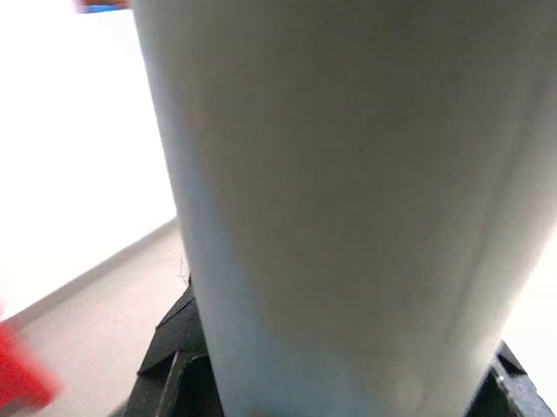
From the viewpoint of this photo, point (418, 391) is 6.0 cm away.
The distance from the camera to point (340, 289) is 4.7 cm.
In this image, the depth of point (456, 117) is roughly 3.7 cm.
